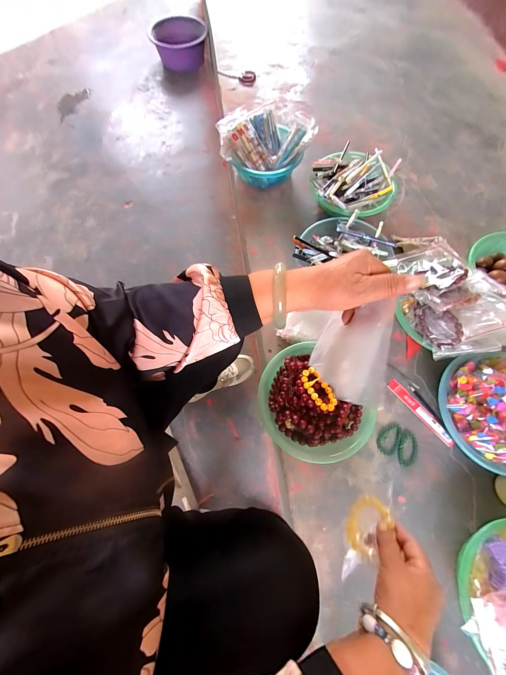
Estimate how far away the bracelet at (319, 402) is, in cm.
47.5
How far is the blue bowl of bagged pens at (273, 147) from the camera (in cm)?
73.9
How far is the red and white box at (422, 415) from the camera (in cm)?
55.4
